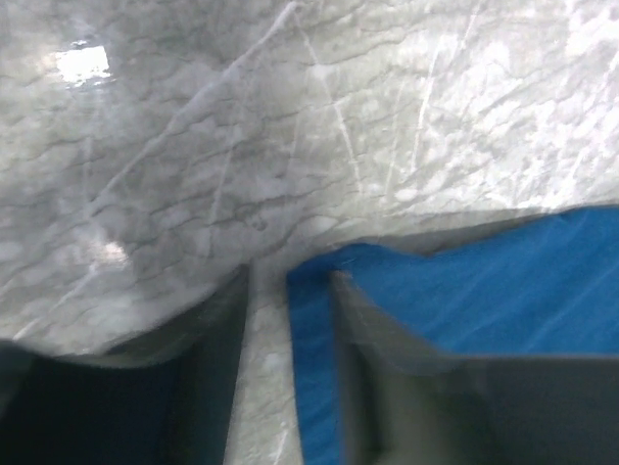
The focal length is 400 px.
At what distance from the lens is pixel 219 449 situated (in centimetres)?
9.8

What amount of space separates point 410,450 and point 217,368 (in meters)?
0.057

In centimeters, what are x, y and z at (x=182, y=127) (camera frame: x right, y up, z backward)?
(-4.0, 3.3, -12.6)

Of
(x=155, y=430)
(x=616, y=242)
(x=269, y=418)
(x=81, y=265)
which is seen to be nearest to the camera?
(x=155, y=430)

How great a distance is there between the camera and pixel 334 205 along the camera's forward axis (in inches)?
6.09

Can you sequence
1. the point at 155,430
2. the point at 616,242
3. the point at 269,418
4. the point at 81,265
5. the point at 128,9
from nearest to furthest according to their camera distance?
the point at 155,430, the point at 128,9, the point at 81,265, the point at 269,418, the point at 616,242

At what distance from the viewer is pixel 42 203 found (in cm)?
12.1

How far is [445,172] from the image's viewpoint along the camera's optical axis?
0.166 m

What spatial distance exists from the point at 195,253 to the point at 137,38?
71 mm

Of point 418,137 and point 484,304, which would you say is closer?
point 418,137

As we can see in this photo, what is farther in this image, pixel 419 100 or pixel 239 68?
pixel 419 100

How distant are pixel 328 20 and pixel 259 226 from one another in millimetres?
73

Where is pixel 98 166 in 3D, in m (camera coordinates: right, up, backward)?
(-0.065, 0.021, -0.122)

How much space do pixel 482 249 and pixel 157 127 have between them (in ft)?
0.487

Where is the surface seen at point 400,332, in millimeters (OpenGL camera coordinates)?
(20, -22, -89)

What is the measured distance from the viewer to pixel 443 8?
139mm

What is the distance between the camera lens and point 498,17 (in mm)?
147

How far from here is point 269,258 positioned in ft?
0.505

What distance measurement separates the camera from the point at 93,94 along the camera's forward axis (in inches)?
4.51

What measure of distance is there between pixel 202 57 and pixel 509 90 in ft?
0.394

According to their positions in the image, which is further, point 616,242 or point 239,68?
point 616,242

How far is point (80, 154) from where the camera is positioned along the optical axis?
0.391ft

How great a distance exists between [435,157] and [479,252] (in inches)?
2.16
